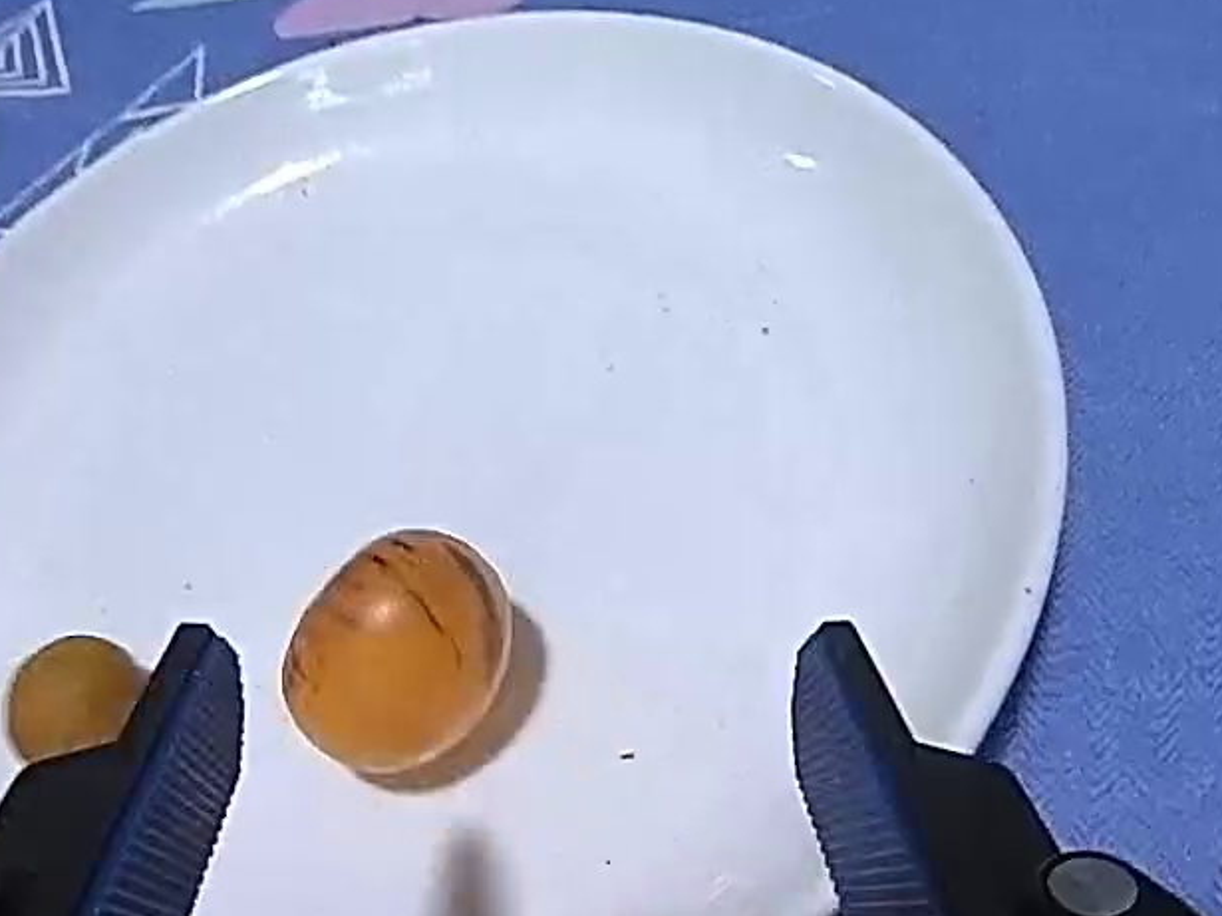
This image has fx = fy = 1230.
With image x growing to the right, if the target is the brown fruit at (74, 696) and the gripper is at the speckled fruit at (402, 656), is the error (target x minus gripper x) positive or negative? Negative
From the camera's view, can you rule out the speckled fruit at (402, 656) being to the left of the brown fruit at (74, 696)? Yes
